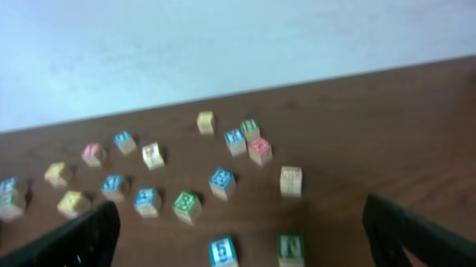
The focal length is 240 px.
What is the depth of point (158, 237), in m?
0.36
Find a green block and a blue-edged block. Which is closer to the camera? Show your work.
Green block: pixel (290, 242), depth ≈ 29.5 cm
Blue-edged block: pixel (222, 177), depth ≈ 38.4 cm
Compare the depths: 29.5 < 38.4
Answer: green block
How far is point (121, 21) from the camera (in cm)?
47.7
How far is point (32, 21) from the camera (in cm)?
47.1
